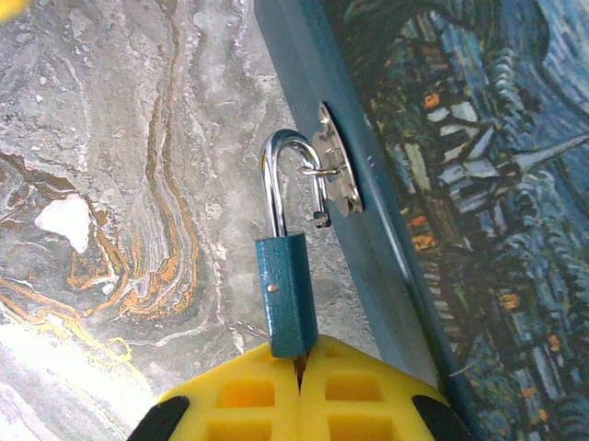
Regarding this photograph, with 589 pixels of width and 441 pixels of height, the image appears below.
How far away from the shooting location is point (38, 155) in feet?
0.435

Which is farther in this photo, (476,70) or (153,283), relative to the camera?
(153,283)

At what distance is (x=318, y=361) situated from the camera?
76mm

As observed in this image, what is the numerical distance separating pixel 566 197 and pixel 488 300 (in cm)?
2.3

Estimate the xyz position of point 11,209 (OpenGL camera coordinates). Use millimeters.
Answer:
(-105, 4, -131)

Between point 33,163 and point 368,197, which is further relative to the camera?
point 33,163

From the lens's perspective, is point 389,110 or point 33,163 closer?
point 389,110

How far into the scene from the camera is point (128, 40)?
136 mm

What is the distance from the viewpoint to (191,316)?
13.1 centimetres

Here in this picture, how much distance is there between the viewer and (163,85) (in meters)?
0.136

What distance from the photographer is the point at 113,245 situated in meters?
0.132

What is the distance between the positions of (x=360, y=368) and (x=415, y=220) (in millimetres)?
33

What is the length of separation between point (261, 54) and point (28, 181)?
10.0 cm

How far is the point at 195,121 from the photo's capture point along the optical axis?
0.135 meters

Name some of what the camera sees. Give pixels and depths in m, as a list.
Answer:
- small white chip (66, 220): 0.132 m
- blue starry-print box (479, 184): 0.061 m
- hasp (333, 170): 0.080 m
- small teal padlock (287, 294): 0.073 m

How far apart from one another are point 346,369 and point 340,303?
0.061 m

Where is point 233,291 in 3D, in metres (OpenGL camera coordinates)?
(-0.023, -0.026, -0.132)

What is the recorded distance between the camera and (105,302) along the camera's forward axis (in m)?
0.130
